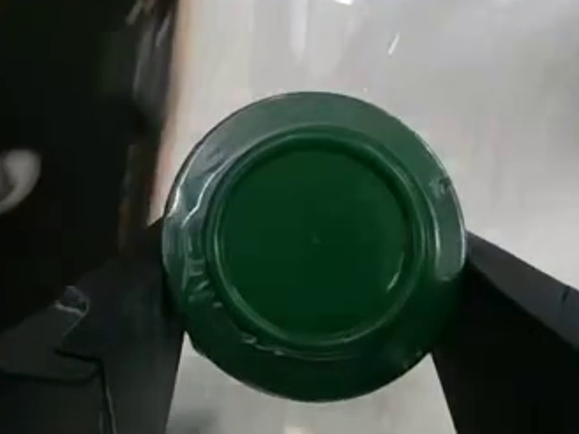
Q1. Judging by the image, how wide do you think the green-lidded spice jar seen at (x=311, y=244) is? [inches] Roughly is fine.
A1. Around 2 inches, I'd say.

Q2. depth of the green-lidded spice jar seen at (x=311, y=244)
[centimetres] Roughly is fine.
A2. The camera is 8 centimetres from the green-lidded spice jar seen at (x=311, y=244).

